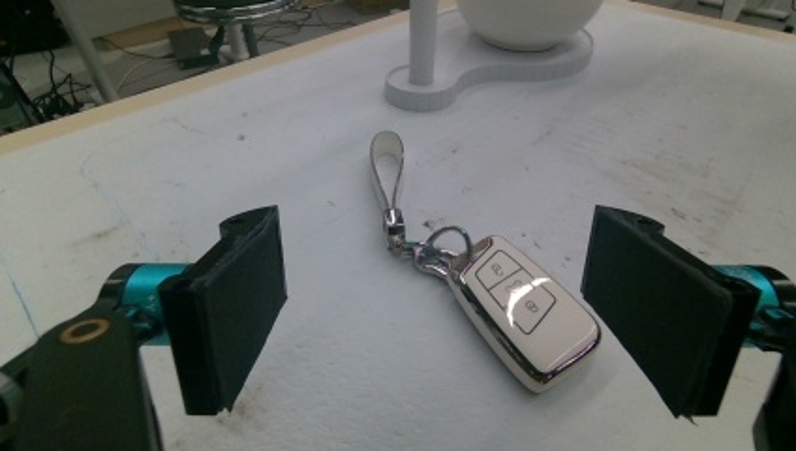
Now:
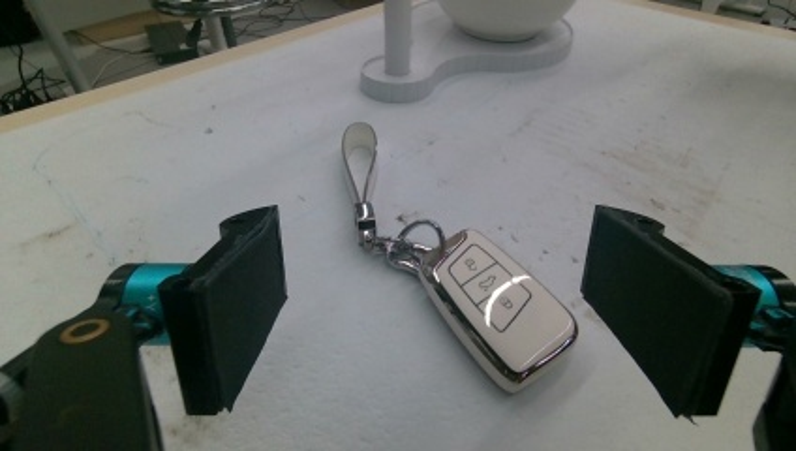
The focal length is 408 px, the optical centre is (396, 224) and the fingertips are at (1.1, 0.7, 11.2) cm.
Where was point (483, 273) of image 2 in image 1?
[509, 278]
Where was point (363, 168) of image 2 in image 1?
[391, 174]
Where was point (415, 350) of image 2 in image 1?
[444, 350]
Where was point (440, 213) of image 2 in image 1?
[465, 219]
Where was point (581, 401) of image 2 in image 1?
[604, 402]
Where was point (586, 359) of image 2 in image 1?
[610, 362]
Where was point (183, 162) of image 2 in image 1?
[218, 168]
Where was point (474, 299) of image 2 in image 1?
[500, 303]
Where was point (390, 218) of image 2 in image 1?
[417, 223]
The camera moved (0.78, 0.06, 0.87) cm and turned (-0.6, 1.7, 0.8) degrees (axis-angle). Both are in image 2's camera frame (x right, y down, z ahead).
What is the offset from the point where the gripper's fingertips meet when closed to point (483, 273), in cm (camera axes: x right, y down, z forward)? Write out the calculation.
Same point in image 1: (509, 278)
Lens distortion: small
Without the rotation = (509, 278) rotated by (0.6, -1.7, -0.8) degrees = (497, 272)
Shift in x = 497 - 483 = 14 px
Pixels from centre = 497 - 396 = 101 px
Depth = (focal length × move right - pixels from centre × move ahead) / shift = (408 × 0.78 - 101 × 0.87) / 14 = (318.24 - 87.87) / 14 = 230.37 / 14 = 16.5 cm
Right of the camera = (x - centre x) × depth / focal length = (483 - 396) × 16.5 / 408 = 3.5 cm
Down from the camera = (y - centre y) × depth / focal length = (273 - 224) × 16.5 / 408 = 2.0 cm
From the fingertips = (right, down, depth) - fingertips = (3.5, 2.0, 16.5) - (1.1, 0.7, 11.2) = (2.4, 1.3, 5.3) cm
Would the fingertips close on that exact spot? no
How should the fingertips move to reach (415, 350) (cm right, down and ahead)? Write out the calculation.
Same point in image 1: (444, 350)
Lens distortion: small
Without the rotation = (444, 350) rotated by (0.6, -1.7, -0.8) degrees = (433, 344)
Shift in x = 433 - 415 = 18 px
Pixels from centre = 433 - 396 = 37 px
Depth = (focal length × move right - pixels from centre × move ahead) / shift = (408 × 0.78 - 37 × 0.87) / 18 = (318.24 - 32.19) / 18 = 286.05 / 18 = 15.9 cm
Right of the camera = (x - centre x) × depth / focal length = (415 - 396) × 15.9 / 408 = 0.7 cm
Down from the camera = (y - centre y) × depth / focal length = (350 - 224) × 15.9 / 408 = 4.9 cm
From the fingertips = (right, down, depth) - fingertips = (0.7, 4.9, 15.9) - (1.1, 0.7, 11.2) = (-0.4, 4.2, 4.7) cm
Would the fingertips close on that exact spot? no
